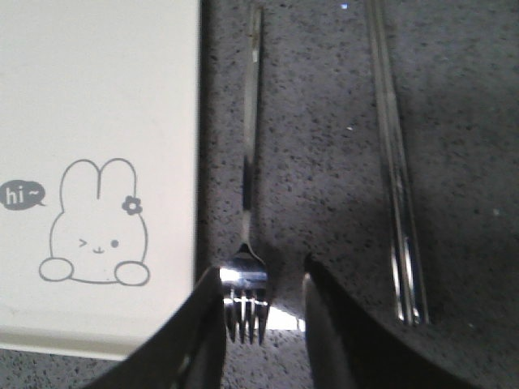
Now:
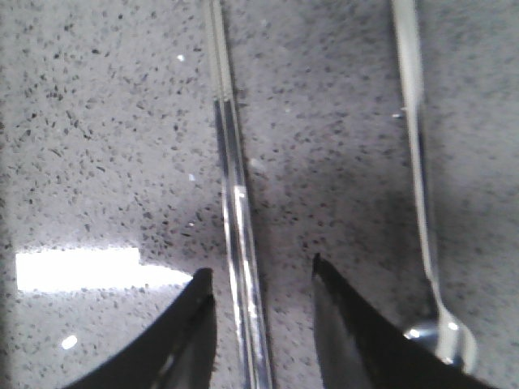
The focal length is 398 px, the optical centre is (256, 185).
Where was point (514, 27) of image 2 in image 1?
out of view
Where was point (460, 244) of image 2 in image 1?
out of view
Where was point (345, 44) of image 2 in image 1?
out of view
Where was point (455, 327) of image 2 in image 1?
out of view
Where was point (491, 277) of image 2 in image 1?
out of view
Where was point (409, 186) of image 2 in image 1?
out of view
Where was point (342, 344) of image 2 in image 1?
on the gripper
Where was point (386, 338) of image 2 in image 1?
on the gripper
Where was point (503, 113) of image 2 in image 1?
out of view
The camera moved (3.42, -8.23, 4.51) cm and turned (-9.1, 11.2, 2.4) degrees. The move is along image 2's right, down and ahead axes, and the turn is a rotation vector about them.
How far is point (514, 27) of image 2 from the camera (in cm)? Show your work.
Match in image 1: out of view, so can't triangulate
Estimated depth ≈ 16.7 cm
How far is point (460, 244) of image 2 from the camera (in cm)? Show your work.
Match in image 1: out of view, so can't triangulate
Estimated depth ≈ 17.0 cm
